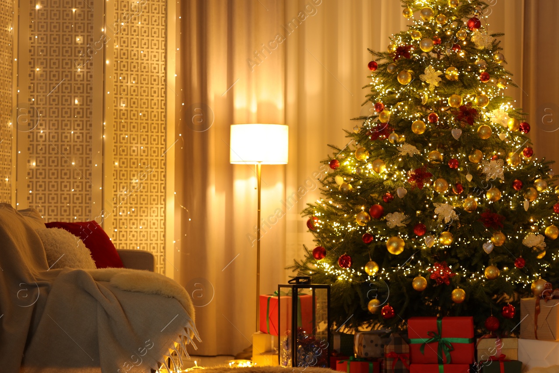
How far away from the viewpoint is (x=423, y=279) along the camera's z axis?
3.55 meters

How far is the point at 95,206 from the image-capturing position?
435 centimetres

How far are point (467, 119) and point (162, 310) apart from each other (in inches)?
79.4

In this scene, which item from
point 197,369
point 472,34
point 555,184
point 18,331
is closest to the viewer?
point 18,331

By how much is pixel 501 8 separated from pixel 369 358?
9.23ft

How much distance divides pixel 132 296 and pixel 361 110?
8.57 ft

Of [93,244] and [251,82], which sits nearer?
[93,244]

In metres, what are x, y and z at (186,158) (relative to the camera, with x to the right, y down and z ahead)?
(-0.67, -0.20, 4.77)

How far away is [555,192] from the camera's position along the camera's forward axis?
12.5 ft

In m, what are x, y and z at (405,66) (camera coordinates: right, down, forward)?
(0.74, -0.70, 3.91)

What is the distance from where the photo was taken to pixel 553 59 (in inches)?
191

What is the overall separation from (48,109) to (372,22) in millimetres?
2381

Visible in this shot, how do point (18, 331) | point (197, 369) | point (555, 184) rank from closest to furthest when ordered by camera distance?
point (18, 331) < point (197, 369) < point (555, 184)

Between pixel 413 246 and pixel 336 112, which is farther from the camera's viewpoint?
pixel 336 112

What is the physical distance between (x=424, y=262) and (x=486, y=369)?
0.66 meters

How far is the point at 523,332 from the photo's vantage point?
353 cm

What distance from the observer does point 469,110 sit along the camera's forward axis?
375 centimetres

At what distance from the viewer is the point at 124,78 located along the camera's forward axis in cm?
446

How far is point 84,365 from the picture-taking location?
280 cm

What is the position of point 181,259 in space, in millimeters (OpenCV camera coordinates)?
(-698, 523, 4714)

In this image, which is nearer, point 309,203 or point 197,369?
point 197,369

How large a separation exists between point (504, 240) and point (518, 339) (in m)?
0.54

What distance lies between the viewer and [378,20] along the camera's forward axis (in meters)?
4.94
